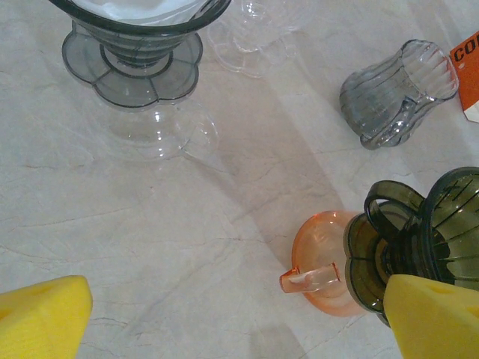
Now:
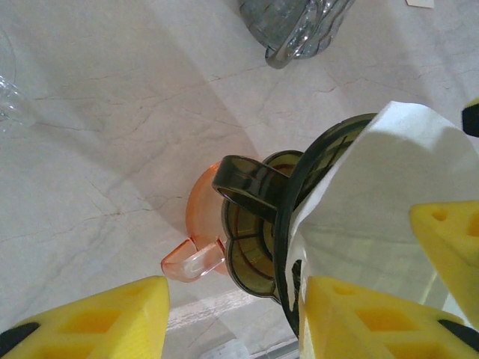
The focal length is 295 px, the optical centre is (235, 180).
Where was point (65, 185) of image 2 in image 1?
[206, 209]
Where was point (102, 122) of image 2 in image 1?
[238, 169]
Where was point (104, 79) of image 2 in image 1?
[243, 140]
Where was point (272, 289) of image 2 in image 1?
[381, 307]
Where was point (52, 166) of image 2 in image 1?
[200, 193]
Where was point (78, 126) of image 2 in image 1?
[222, 169]
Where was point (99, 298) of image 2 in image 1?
on the gripper
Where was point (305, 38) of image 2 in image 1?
[397, 130]
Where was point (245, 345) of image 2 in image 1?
out of view
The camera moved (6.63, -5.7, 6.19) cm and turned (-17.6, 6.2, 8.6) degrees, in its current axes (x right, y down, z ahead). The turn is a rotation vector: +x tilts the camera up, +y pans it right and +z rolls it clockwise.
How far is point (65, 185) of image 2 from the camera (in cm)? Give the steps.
Match in image 1: (206, 209)
Lens distortion: small
Corrected for the turn = (206, 209) rotated by (17.6, -6.2, -8.6) degrees = (170, 124)
Parallax in x = 170 - 65 = 105 px
Pixels from centre = 170 - 235 = -65 px
Depth = (focal length × move right - pixels from centre × move ahead) / parallax = (295 × 6.63 - (-65) × 6.19) / 105 = (1955.85 - (-402.35)) / 105 = 2358.2 / 105 = 22.5 cm
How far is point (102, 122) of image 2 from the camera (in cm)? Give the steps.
Match in image 1: (238, 169)
Lens distortion: small
Corrected for the turn = (238, 169) rotated by (17.6, -6.2, -8.6) degrees = (196, 76)
Parallax in x = 196 - 102 = 94 px
Pixels from centre = 196 - 235 = -39 px
Depth = (focal length × move right - pixels from centre × move ahead) / parallax = (295 × 6.63 - (-39) × 6.19) / 94 = (1955.85 - (-241.41)) / 94 = 2197.26 / 94 = 23.4 cm
